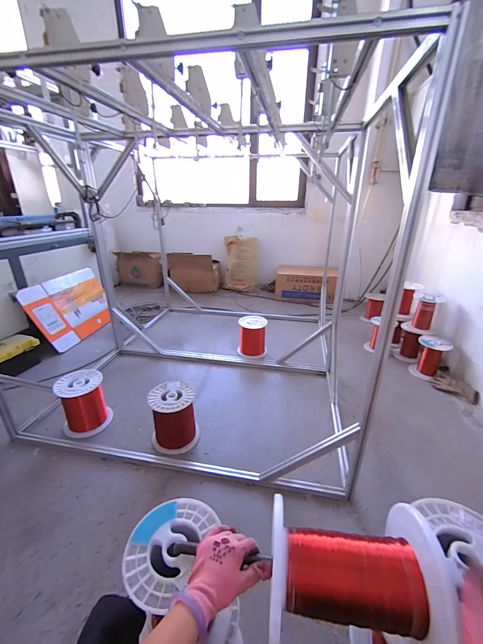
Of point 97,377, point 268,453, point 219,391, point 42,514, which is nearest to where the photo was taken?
point 42,514

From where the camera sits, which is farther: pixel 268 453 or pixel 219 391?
pixel 219 391

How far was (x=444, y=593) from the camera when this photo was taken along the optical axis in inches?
14.31

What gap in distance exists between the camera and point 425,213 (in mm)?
2119

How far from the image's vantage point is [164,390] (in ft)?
4.007

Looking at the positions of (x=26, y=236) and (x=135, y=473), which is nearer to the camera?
(x=135, y=473)

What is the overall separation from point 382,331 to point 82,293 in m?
2.197

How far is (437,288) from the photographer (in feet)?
6.099

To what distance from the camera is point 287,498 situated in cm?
98.0

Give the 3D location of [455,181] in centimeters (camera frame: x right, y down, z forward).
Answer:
(125.8, -82.3, 164.9)

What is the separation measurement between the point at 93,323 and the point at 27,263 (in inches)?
23.43

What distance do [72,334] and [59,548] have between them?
57.69 inches

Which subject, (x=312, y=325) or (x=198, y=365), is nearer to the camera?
(x=198, y=365)

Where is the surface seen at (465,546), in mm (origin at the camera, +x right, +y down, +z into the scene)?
(390, 391, 488)

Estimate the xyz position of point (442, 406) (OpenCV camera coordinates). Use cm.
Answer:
(100.6, 42.2, 141.0)

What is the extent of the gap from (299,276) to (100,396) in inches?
81.20

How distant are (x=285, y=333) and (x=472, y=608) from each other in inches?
71.28

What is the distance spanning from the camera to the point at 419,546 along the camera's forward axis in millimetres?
423

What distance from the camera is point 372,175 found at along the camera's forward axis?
2.280 m

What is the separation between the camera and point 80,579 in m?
0.767

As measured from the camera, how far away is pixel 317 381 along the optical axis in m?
1.596

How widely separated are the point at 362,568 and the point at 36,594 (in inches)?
35.01

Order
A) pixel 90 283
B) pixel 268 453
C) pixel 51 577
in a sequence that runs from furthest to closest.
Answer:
pixel 90 283 → pixel 268 453 → pixel 51 577
